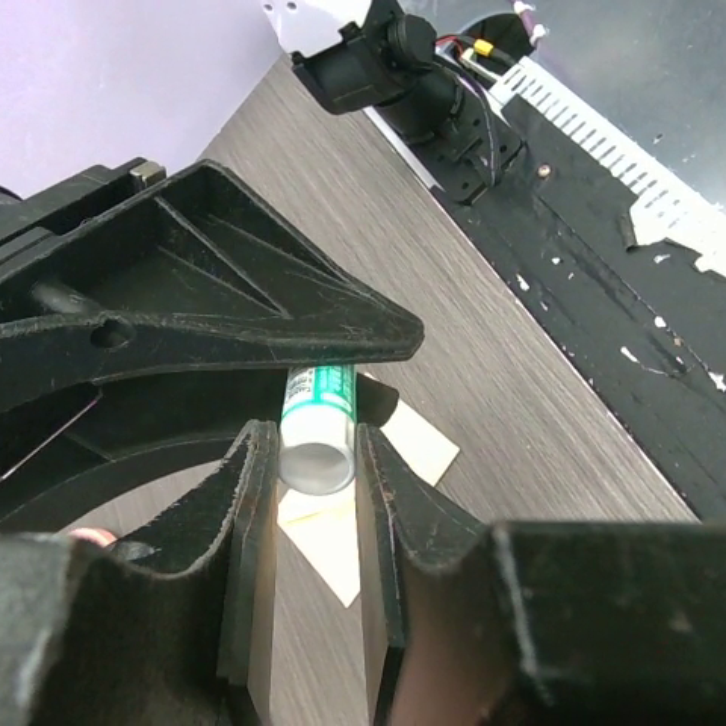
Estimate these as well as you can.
The distance between the camera and the glue stick comes out to 13.7 centimetres.
The maximum extent of the glue stick is roughly 3.2 centimetres.
The span of the glue stick from edge to edge is 1.7 centimetres.
